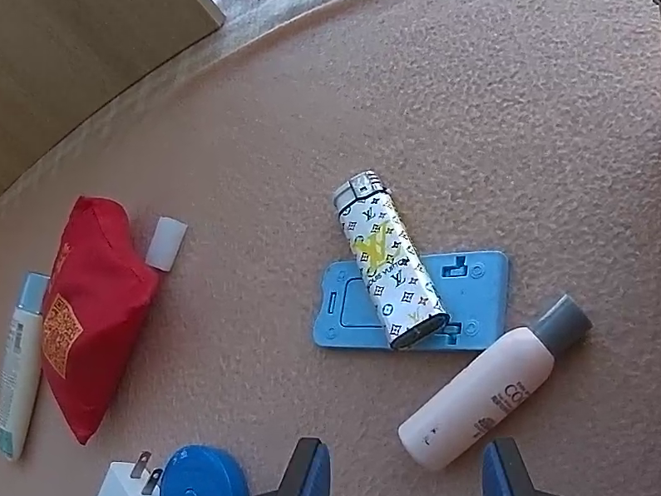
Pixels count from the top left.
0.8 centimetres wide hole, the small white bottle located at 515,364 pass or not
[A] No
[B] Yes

[A]

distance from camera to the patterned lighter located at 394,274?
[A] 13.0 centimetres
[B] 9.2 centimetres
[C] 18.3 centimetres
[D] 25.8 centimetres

[C]

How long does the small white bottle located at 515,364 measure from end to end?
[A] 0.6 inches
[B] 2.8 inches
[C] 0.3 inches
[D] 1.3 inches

[B]

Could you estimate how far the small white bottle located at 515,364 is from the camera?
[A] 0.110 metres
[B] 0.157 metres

[B]

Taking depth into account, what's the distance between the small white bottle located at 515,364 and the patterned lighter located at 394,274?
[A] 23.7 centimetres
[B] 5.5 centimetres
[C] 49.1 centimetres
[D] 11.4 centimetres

[B]

